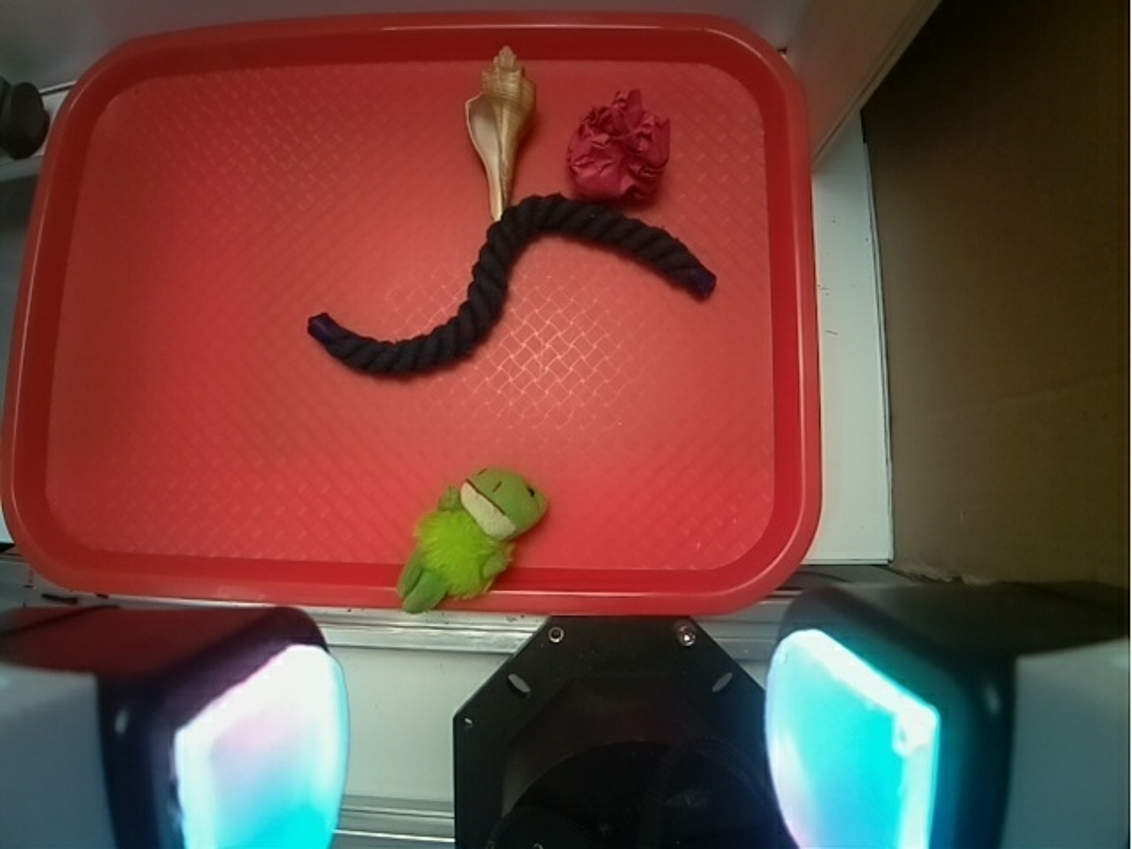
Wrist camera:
<question>Would a ruler show the green animal as wider than 3 in?
(A) No
(B) Yes</question>
<answer>A</answer>
<question>Could you tell me how long the green animal is in the real world?
(A) 14 in
(B) 3 in
(C) 1 in
(D) 6 in</question>
<answer>B</answer>
<question>In this picture, how far from the camera is the green animal?
(A) 10 in
(B) 45 in
(C) 21 in</question>
<answer>A</answer>
